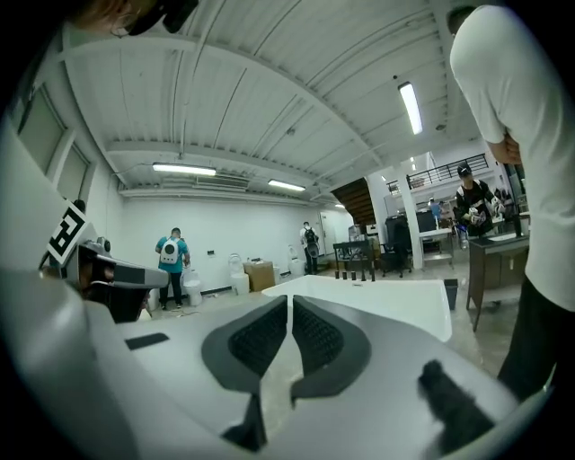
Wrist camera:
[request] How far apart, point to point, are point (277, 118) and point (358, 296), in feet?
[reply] Roughly 8.6 feet in a straight line.
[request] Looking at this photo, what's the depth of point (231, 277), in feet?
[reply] That's 10.1 feet.
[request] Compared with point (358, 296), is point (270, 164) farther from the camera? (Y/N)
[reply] Y
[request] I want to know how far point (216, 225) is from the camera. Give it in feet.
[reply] 11.6 feet from the camera.
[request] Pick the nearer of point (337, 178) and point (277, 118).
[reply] Point (277, 118) is the nearer one.
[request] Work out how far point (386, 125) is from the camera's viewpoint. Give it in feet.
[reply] Roughly 6.3 feet.
